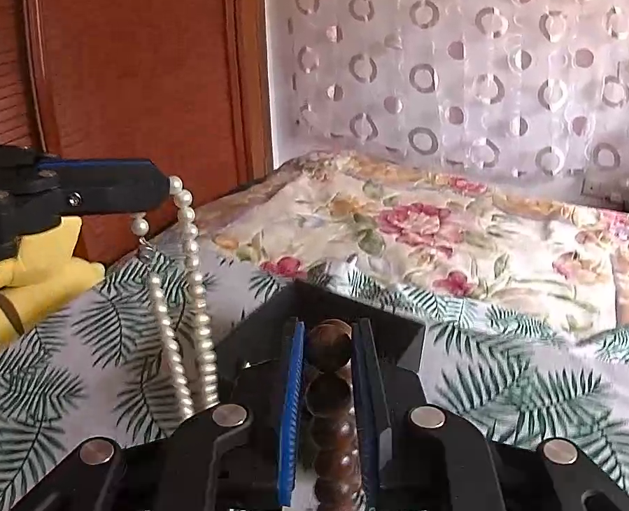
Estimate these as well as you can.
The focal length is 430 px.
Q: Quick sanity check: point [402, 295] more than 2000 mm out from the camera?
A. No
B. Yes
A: A
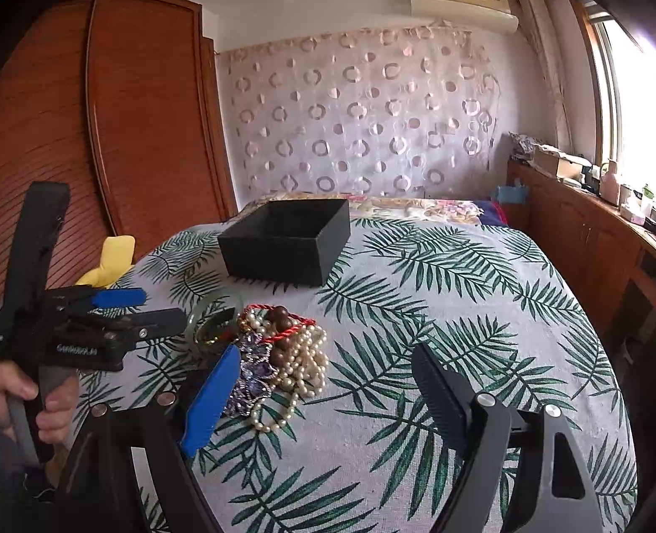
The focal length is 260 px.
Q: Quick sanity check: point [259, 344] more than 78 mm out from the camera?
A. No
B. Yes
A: B
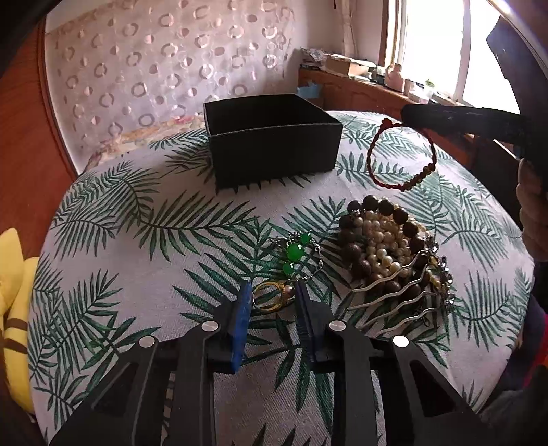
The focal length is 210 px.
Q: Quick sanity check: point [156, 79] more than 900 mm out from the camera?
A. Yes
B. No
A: A
